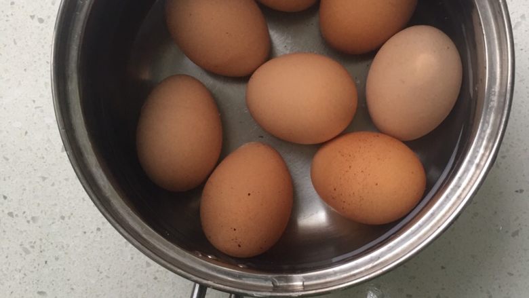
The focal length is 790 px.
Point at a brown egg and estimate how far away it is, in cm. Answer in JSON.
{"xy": [178, 134], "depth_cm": 38.4}
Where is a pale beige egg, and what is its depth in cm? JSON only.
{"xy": [414, 83], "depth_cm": 36.6}
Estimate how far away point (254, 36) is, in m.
0.398
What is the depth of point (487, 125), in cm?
34.9
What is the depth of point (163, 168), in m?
0.390
